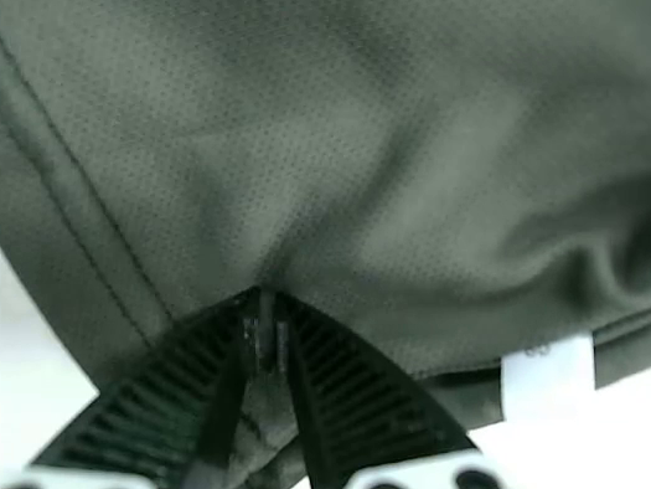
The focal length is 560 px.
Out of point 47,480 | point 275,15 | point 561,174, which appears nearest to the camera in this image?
point 47,480

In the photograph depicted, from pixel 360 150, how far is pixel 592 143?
49 millimetres

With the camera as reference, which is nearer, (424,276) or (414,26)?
(414,26)

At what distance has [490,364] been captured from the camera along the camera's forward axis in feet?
0.448

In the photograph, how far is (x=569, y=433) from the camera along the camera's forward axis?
0.149 m

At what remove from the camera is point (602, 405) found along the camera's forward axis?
14.5cm

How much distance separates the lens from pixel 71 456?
7.8cm

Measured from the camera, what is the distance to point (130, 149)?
0.103 metres

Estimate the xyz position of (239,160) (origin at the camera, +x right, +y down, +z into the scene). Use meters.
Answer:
(-0.016, -0.016, 0.104)

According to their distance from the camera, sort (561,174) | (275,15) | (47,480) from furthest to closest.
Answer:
(561,174)
(275,15)
(47,480)

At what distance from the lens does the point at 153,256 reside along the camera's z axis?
11.3 cm

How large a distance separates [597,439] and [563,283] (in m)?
0.050

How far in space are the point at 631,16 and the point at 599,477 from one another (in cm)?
11.8

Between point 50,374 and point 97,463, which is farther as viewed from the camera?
point 50,374

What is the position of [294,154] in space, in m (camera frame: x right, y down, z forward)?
(-0.006, -0.017, 0.105)

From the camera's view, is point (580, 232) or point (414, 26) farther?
point (580, 232)

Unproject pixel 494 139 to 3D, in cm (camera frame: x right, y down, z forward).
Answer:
(3.3, -2.1, 11.2)

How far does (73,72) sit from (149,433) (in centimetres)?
6.2

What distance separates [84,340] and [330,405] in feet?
0.203

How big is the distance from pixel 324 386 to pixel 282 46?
0.059 m

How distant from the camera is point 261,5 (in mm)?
94

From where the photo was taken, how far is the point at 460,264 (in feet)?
0.395

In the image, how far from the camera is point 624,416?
5.80 inches
